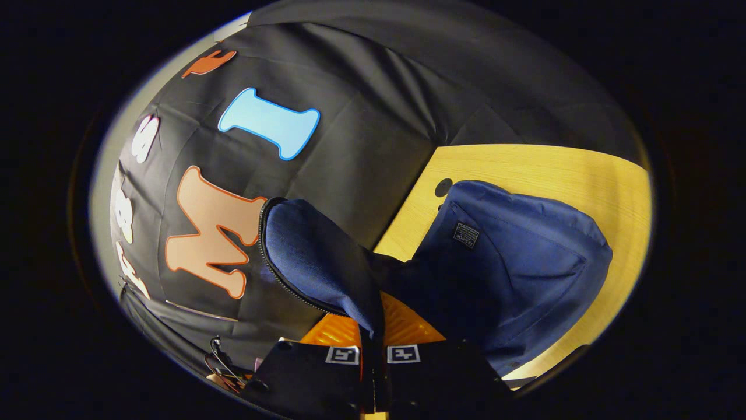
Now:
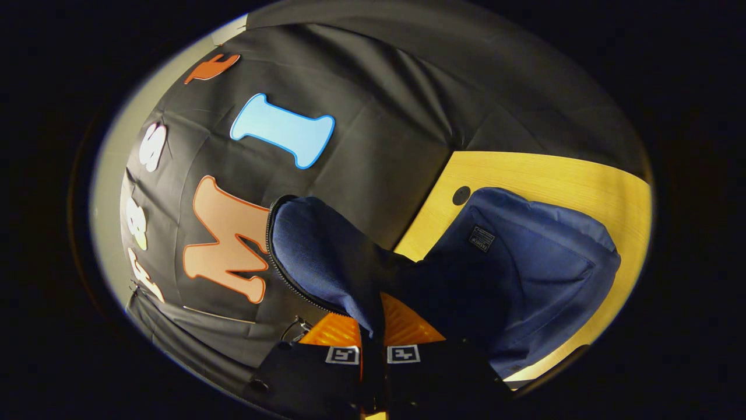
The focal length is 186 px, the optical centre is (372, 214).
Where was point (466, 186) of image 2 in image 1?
[448, 178]
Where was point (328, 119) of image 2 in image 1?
[314, 112]
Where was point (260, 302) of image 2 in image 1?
[241, 298]
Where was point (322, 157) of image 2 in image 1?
[306, 149]
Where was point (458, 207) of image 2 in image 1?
[441, 200]
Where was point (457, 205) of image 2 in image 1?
[439, 196]
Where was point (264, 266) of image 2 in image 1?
[245, 259]
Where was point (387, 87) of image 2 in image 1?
[373, 84]
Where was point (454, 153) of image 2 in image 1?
[438, 148]
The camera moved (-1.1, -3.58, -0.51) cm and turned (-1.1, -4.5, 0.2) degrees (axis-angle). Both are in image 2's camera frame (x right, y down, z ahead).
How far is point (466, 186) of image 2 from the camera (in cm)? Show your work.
Match in image 1: (448, 178)
Lens distortion: too large to triangulate
Depth by eye ~ 48.6 cm
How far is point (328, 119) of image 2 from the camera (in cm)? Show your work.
Match in image 1: (314, 112)
Lens distortion: too large to triangulate
Depth by eye ~ 47.3 cm
